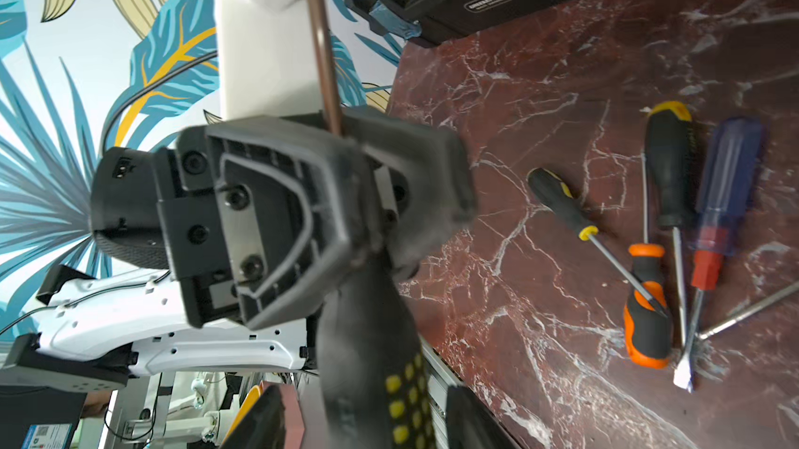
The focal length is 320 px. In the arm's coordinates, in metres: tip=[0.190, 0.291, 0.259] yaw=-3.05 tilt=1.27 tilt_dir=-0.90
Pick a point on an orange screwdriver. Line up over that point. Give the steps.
Orange screwdriver: at (649, 326)
Where the gripper would land: (702, 399)
Error right in the image ≈ -0.005 m
Error up in the image ≈ 0.042 m
Image right, in the arm's axes = (cos(yaw), sin(yaw)) = (cos(-3.05), sin(-3.05)) = (-0.996, -0.091)
Image up, in the arm's axes = (-sin(yaw), cos(yaw)) = (0.091, -0.996)
Move = error right × image right + error up × image up = -0.005 × (-0.996, -0.091) + 0.042 × (0.091, -0.996) = (0.009, -0.041) m
New position = tip + move = (0.190, 0.291) + (0.009, -0.041) = (0.199, 0.250) m
Length of the move = √(0.009² + (-0.041)²) = 0.042 m
Already lined up (within 0.02 m)? 0.042 ≥ 0.02, so no
